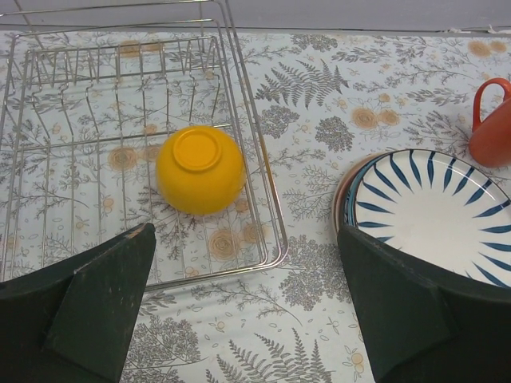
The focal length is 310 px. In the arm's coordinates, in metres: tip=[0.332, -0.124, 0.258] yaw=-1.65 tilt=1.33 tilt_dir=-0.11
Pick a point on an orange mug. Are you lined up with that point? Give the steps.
Orange mug: pixel (490, 140)
Going straight down, the gripper lands at: (227, 298)
Gap right in the picture ≈ 0.348 m
Gap up in the picture ≈ 0.201 m
Picture right, in the arm's axes = (cos(yaw), sin(yaw)) = (cos(-1.65), sin(-1.65)) = (-0.079, -0.997)
Picture up, in the arm's axes = (-sin(yaw), cos(yaw)) = (0.997, -0.079)
Move = gap right * picture right + gap up * picture up = 0.348 * (-0.079, -0.997) + 0.201 * (0.997, -0.079) = (0.173, -0.363) m
New position = tip + move = (0.332, -0.124) + (0.173, -0.363) = (0.505, -0.487) m
Distance to move = sqrt(0.173^2 + (-0.363)^2) = 0.402 m
Lined up (within 0.02 m)? 0.402 >= 0.02, so no
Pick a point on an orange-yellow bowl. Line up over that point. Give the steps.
Orange-yellow bowl: pixel (200, 161)
Going straight down, the gripper lands at: (227, 298)
Gap right in the picture ≈ -0.037 m
Gap up in the picture ≈ 0.126 m
Picture right, in the arm's axes = (cos(yaw), sin(yaw)) = (cos(-1.65), sin(-1.65)) = (-0.079, -0.997)
Picture up, in the arm's axes = (-sin(yaw), cos(yaw)) = (0.997, -0.079)
Move = gap right * picture right + gap up * picture up = -0.037 * (-0.079, -0.997) + 0.126 * (0.997, -0.079) = (0.129, 0.027) m
New position = tip + move = (0.332, -0.124) + (0.129, 0.027) = (0.461, -0.097) m
Distance to move = sqrt(0.129^2 + 0.027^2) = 0.132 m
Lined up before the move (within 0.02 m)? 0.132 >= 0.02, so no
